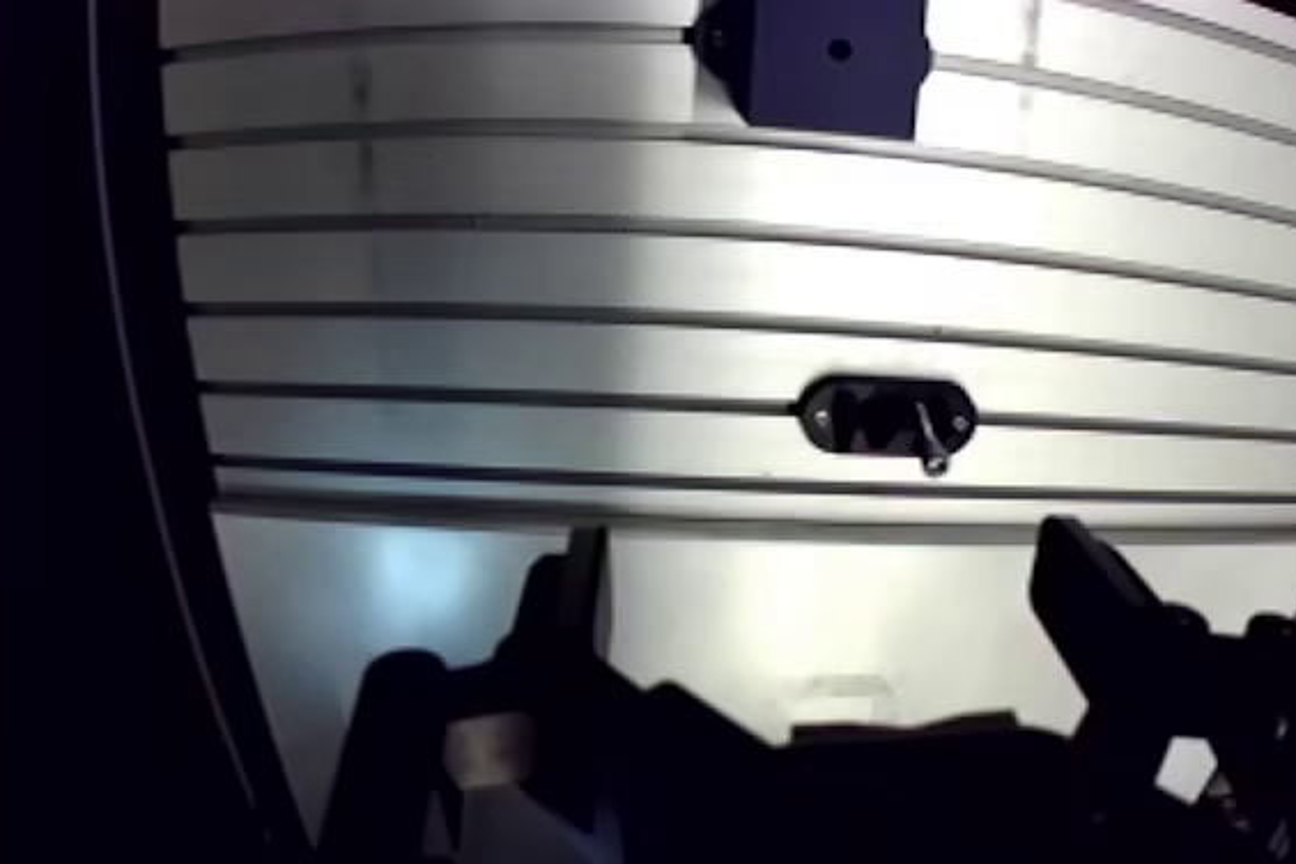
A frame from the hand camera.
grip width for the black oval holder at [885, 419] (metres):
0.046
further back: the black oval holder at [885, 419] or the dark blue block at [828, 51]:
black oval holder
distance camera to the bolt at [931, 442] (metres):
0.460
